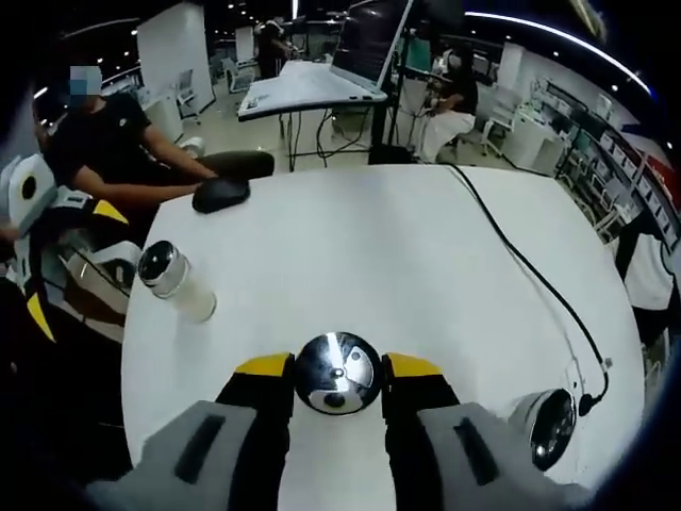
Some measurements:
Given the spot at (329, 211) and the spot at (308, 73), the farther one from the lens is the spot at (308, 73).
The range from the camera to the spot at (343, 300) is 22.7 centimeters.
The z-distance from the camera to the spot at (250, 284) is 23.3 centimeters.
